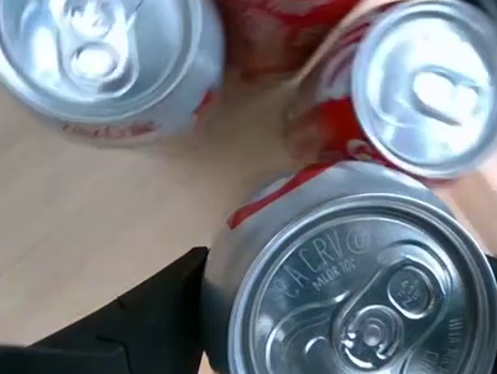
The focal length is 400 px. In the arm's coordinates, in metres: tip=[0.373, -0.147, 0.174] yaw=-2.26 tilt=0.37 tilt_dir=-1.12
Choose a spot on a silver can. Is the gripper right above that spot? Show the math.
Silver can: at (352, 297)
Where the gripper would land: (346, 263)
Gap right in the picture: about -0.006 m
Gap up in the picture: about 0.000 m
Picture right, in the arm's axes = (cos(yaw), sin(yaw)) = (cos(-2.26), sin(-2.26)) = (-0.636, -0.772)
Picture up, in the arm's axes = (-sin(yaw), cos(yaw)) = (0.772, -0.636)
Move = gap right * picture right + gap up * picture up = -0.006 * (-0.636, -0.772) + 0.000 * (0.772, -0.636) = (0.004, 0.005) m
Goal = tip + move = (0.373, -0.147) + (0.004, 0.005) = (0.377, -0.142) m
Distance to move = sqrt(0.004^2 + 0.005^2) = 0.006 m
Lined up (within 0.02 m)? 0.006 < 0.02, so yes
